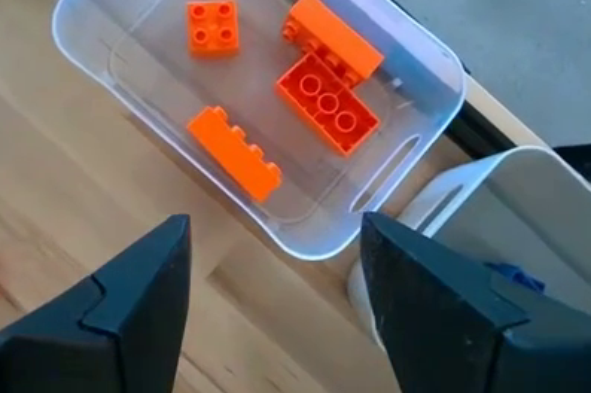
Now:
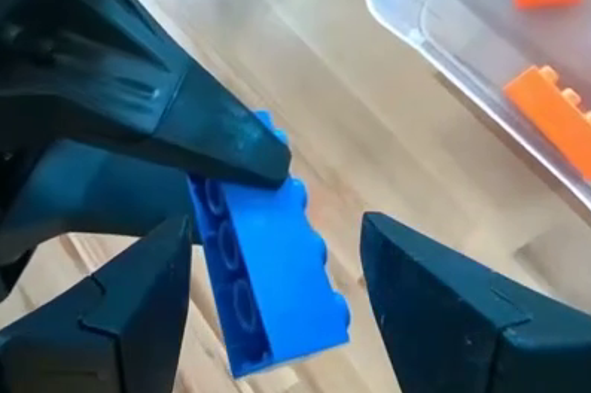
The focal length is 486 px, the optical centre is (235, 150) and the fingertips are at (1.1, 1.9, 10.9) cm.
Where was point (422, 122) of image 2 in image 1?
[117, 163]
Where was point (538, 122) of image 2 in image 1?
[216, 155]
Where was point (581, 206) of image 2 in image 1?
[254, 224]
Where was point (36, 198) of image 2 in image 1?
out of view
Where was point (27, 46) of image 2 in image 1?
out of view
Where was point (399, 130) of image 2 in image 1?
[96, 172]
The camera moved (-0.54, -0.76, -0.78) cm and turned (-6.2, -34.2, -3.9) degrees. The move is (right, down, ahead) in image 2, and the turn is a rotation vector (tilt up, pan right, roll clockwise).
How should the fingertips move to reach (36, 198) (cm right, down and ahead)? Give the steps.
Same point in image 1: out of view, so can't triangulate
Depth ≈ 16.0 cm
Right of the camera = (x − centre x) × depth ÷ focal length = (36 − 235) × 16.0 ÷ 486 = -6.6 cm
Down from the camera = (y − centre y) × depth ÷ focal length = (198 − 150) × 16.0 ÷ 486 = 1.6 cm
Offset = (right, down, depth) − fingertips = (-6.6, 1.6, 16.0) − (1.1, 1.9, 10.9) = (-7.7, -0.3, 5.1) cm
Between the fingers? no
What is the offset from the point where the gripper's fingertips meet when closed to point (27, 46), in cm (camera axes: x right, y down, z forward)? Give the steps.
Same point in image 1: out of view, so can't triangulate
Depth ≈ 12.4 cm
Right of the camera = (x − centre x) × depth ÷ focal length = (27 − 235) × 12.4 ÷ 486 = -5.3 cm
Down from the camera = (y − centre y) × depth ÷ focal length = (46 − 150) × 12.4 ÷ 486 = -2.7 cm
Offset = (right, down, depth) − fingertips = (-5.3, -2.7, 12.4) − (1.1, 1.9, 10.9) = (-6.4, -4.6, 1.5) cm
Between the fingers? no
